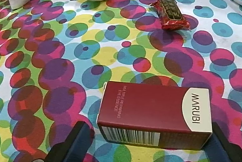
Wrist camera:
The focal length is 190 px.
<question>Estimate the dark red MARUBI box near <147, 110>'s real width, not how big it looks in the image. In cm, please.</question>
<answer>3.7 centimeters</answer>
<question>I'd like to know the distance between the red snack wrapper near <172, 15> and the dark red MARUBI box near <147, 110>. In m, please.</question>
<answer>0.103 meters</answer>
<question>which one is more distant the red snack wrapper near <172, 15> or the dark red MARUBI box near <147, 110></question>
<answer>the red snack wrapper</answer>
